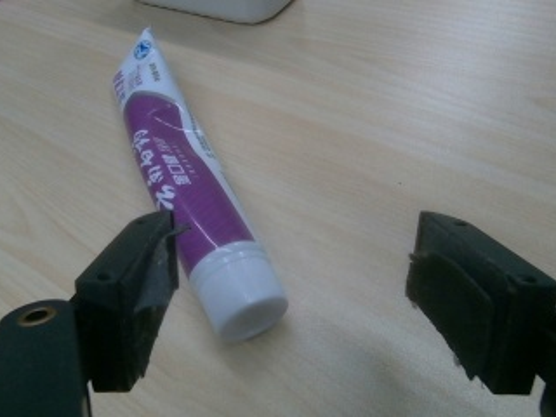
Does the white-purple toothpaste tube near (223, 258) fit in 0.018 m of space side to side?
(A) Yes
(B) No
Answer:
(B) No
